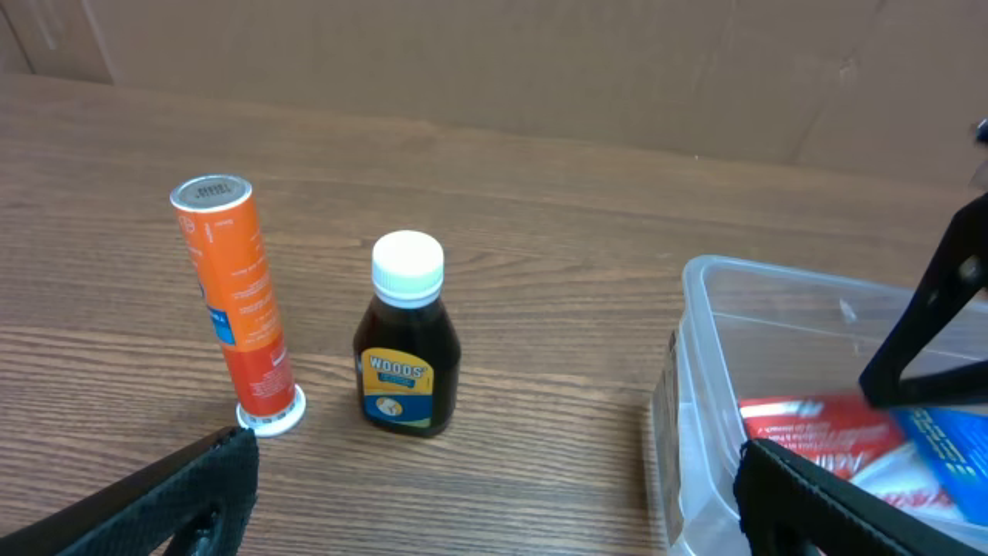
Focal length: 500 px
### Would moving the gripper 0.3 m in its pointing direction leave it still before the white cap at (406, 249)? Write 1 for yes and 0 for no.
0

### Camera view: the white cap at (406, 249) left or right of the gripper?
left

